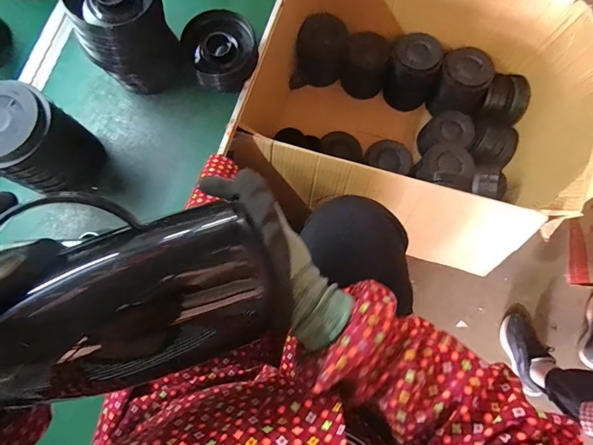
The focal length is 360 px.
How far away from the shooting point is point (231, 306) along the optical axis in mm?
289

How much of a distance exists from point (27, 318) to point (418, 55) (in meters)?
0.933

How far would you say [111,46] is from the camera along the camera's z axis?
1.672ft

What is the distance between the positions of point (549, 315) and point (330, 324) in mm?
1352

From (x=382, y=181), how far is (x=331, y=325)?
15.83 inches

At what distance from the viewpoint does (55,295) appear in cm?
25.7

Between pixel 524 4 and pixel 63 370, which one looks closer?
pixel 63 370

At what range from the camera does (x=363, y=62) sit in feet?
3.216

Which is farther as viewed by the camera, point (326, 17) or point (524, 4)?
point (326, 17)

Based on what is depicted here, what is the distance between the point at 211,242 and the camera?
29.0 cm

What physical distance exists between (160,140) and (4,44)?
338 mm

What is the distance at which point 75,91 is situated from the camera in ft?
2.050

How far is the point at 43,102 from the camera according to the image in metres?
0.462

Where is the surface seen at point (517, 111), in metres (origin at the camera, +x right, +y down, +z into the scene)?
(0.558, -0.279, 0.882)

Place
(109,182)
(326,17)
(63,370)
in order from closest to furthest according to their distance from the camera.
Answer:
(63,370), (109,182), (326,17)

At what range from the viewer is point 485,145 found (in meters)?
0.878

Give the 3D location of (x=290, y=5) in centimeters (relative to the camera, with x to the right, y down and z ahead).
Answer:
(-1.3, -51.0, 83.9)

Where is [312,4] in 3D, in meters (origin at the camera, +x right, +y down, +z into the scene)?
(0.040, -0.536, 0.875)

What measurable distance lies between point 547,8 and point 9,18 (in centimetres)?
105.8

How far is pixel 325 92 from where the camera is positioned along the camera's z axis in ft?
3.420

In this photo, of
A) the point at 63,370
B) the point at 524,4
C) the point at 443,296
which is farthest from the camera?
the point at 443,296

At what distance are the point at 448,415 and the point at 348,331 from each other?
99mm

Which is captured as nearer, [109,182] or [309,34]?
[109,182]
